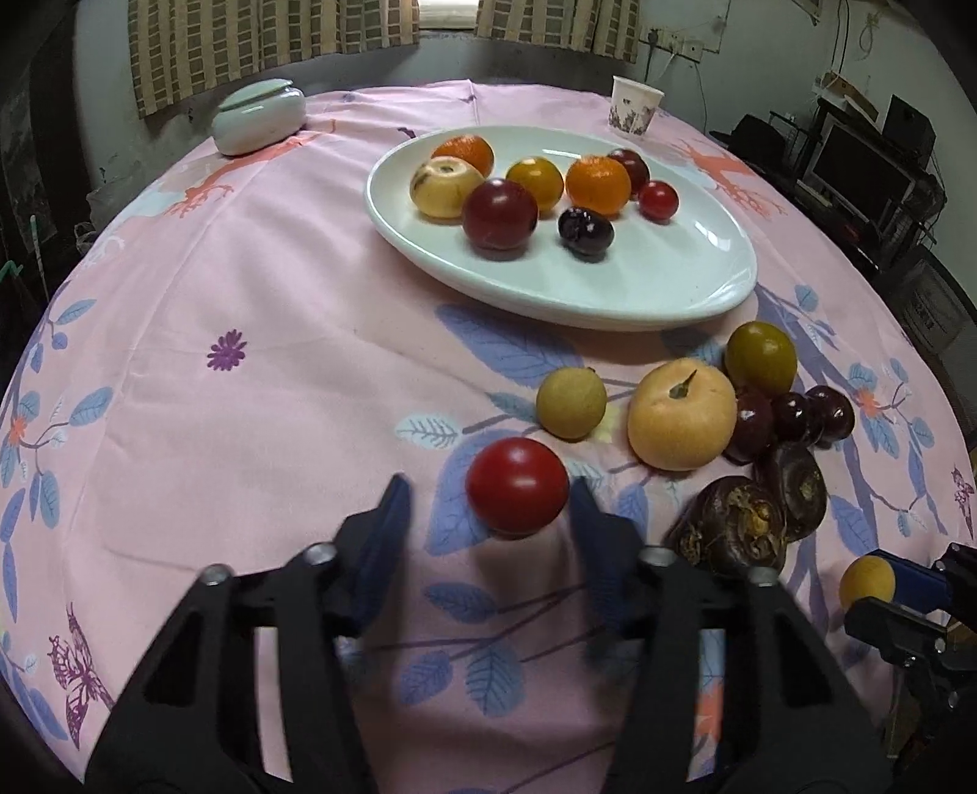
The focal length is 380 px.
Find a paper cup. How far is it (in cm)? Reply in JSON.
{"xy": [632, 100], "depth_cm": 35.2}
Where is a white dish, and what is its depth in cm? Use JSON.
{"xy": [683, 271], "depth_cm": 20.6}
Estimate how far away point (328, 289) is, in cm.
18.2
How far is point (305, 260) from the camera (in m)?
0.196
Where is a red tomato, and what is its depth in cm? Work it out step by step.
Pixel: (517, 486)
Edges: (489, 444), (544, 526)
Size in the image = sqrt((544 - 489)^2 + (526 - 444)^2) = 99 px
Real size ≈ 2.9 cm
Depth = focal length * real size / size in the image = 380 * 2.9 / 99 = 11.1 cm
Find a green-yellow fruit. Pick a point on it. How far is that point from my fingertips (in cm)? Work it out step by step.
Where the fingertips would meet: at (487, 485), depth ≈ 13.1 cm
Green-yellow fruit: at (571, 398), depth ≈ 12.6 cm
Forward = object depth - fingertip depth = 12.6 - 13.1 = -0.5 cm
Right of the fingertips ≈ 2.9 cm
Down from the fingertips ≈ -3.1 cm
Distance = sqrt(forward^2 + right^2 + down^2) = sqrt((-0.5)^2 + 2.9^2 + (-3.1)^2) = 4.3 cm
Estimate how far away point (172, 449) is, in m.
0.120
